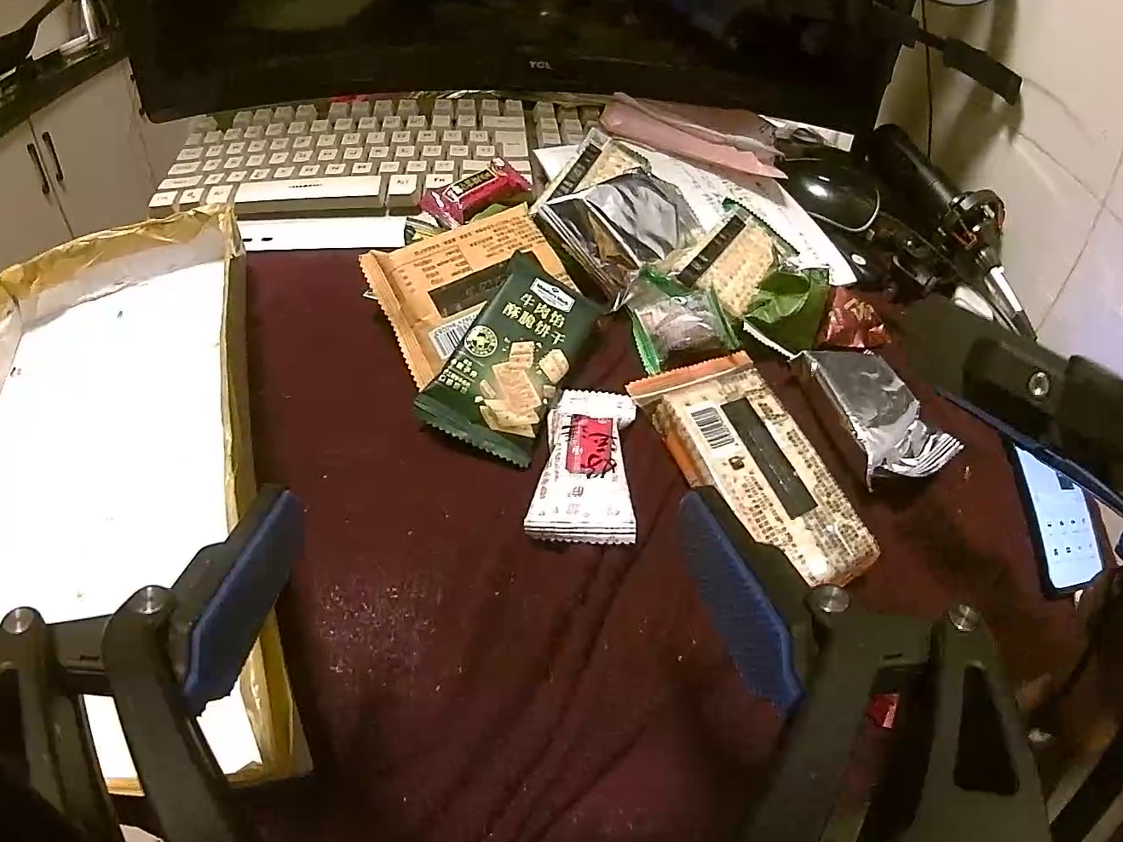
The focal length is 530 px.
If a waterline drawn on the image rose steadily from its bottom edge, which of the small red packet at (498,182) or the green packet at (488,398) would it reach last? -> The small red packet.
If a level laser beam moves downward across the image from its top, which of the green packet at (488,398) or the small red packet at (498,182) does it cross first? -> The small red packet.
